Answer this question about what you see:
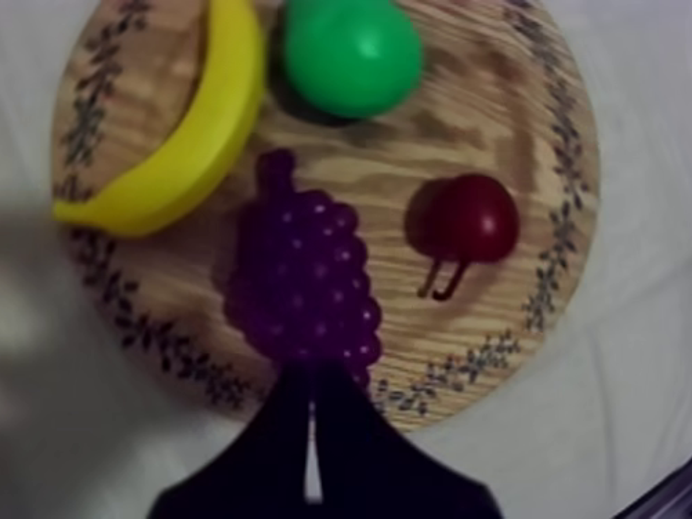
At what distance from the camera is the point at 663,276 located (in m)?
0.348

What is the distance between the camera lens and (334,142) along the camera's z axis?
0.954ft

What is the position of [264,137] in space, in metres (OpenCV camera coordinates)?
(-0.044, -0.066, 0.282)

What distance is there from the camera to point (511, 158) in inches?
12.30

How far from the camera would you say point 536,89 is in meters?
0.309

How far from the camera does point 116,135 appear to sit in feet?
0.852

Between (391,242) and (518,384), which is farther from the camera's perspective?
(518,384)

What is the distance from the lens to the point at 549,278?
12.33 inches

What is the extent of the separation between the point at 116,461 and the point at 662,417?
395 millimetres

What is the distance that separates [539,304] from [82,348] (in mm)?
270

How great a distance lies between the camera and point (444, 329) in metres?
0.304

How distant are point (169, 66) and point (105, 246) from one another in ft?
0.339

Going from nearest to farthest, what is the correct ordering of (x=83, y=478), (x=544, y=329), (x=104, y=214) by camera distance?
(x=104, y=214) → (x=83, y=478) → (x=544, y=329)

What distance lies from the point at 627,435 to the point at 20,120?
0.462 m

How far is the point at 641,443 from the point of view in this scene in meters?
0.354

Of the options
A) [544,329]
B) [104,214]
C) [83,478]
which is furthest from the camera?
[544,329]

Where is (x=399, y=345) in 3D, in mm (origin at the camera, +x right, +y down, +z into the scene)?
(31, 49, 299)

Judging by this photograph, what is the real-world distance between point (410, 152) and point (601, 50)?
6.87 inches

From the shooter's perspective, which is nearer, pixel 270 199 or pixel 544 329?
pixel 270 199

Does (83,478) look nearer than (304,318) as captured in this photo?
No

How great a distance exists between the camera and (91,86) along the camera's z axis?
0.254 meters

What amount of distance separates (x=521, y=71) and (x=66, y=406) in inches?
13.36

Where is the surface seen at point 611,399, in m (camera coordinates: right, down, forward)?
(0.193, 0.100, 0.343)
